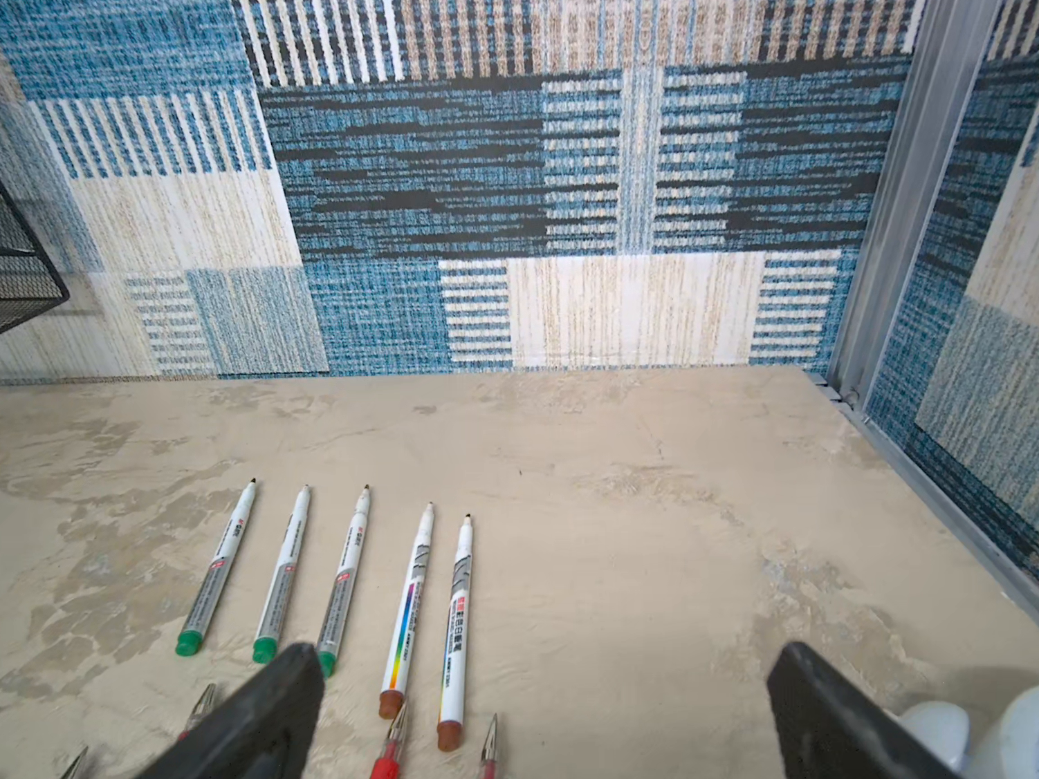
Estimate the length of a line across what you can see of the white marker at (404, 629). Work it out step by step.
Physical span ≈ 12.6 cm
Opposite edges: (387, 719), (429, 503)
Span in pixels = √((429 − 387)² + (719 − 503)²) = 220 px
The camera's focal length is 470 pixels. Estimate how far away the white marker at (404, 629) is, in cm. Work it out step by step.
Depth = focal length × physical span / span in pixels = 470 × 12.6 / 220 = 26.9 cm
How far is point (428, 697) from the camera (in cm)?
21.8
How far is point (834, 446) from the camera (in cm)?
37.1
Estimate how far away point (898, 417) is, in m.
0.436
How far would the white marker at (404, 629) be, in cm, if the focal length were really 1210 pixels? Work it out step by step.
Depth = focal length × physical span / span in pixels = 1210 × 12.6 / 220 = 69.3 cm
